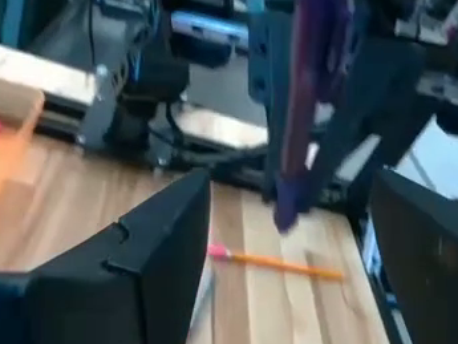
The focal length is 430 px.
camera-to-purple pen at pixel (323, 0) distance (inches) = 4
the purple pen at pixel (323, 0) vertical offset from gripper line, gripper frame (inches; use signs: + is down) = -2
